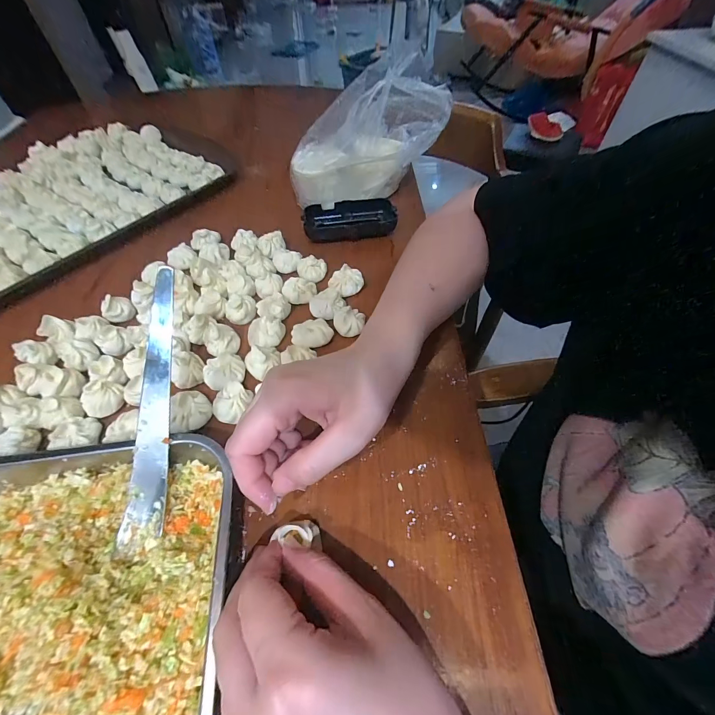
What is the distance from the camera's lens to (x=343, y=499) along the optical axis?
0.767 ft

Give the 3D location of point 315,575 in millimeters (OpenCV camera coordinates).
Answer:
(-22, 114, 173)

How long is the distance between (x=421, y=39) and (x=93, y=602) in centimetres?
58.1

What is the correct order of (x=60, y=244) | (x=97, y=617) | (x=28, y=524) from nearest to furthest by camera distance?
(x=97, y=617), (x=28, y=524), (x=60, y=244)

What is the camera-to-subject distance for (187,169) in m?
0.488

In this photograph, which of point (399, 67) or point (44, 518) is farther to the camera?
point (399, 67)

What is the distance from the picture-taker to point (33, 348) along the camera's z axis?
0.293 m

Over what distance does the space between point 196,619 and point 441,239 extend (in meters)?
0.308

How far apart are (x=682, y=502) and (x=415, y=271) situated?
24.4cm

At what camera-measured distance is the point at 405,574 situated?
20.8cm

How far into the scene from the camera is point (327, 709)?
0.389 feet

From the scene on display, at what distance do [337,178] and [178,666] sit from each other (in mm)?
443

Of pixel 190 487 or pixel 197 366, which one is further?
pixel 197 366

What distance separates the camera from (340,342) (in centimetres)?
31.6

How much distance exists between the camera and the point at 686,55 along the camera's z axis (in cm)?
117.6

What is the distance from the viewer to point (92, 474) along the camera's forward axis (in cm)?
22.8

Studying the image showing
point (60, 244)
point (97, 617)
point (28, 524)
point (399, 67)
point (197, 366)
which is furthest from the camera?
point (399, 67)

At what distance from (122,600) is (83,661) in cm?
2.7

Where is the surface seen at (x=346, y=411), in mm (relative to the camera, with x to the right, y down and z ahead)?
(-6, 32, 198)

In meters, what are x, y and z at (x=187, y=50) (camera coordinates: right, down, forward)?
(-0.277, -0.502, 0.542)

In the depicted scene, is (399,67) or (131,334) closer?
(131,334)

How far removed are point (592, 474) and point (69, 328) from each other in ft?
1.585

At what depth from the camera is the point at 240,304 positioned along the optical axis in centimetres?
31.6
